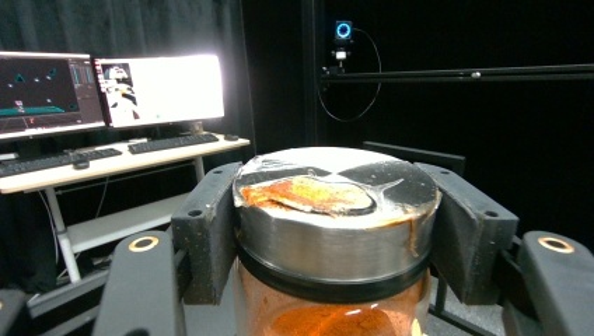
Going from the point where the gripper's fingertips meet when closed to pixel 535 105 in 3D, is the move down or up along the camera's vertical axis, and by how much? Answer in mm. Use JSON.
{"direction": "up", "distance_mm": 185}

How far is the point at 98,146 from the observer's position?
4.674 ft

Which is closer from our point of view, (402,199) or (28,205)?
(402,199)

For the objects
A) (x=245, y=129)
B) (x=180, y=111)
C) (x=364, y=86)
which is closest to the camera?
(x=364, y=86)

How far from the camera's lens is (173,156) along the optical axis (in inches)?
50.05

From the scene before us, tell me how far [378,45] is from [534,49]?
0.522 m

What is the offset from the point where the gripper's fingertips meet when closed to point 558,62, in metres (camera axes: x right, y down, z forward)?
(0.708, -0.300, 0.717)

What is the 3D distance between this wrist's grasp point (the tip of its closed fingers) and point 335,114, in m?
1.315

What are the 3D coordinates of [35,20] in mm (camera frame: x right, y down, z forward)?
(-1188, -674, 1375)

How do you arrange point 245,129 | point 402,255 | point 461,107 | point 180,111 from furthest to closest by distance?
point 245,129
point 180,111
point 461,107
point 402,255

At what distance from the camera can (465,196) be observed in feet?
0.261

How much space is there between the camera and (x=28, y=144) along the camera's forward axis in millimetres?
1220

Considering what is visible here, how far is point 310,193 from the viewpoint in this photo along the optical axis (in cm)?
7.8

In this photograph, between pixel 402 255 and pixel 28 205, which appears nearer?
pixel 402 255

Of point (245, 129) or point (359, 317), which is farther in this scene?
point (245, 129)

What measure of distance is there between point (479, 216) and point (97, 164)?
1321 millimetres

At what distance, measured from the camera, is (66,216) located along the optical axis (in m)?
1.333

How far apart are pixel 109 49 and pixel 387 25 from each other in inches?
54.46

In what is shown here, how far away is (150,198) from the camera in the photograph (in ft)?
5.041

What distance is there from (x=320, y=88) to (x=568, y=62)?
2.726ft

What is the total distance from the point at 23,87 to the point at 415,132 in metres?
1.515

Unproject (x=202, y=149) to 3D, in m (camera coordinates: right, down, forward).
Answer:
(-0.430, -0.088, 1.382)

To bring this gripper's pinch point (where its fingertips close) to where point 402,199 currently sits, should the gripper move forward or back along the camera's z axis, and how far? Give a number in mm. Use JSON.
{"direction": "back", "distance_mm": 37}

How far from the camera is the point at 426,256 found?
7.7 cm

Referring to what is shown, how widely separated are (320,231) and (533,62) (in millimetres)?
1096

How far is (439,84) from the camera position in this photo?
1030 mm

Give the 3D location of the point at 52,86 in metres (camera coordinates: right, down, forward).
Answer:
(-1.004, -0.339, 1.238)
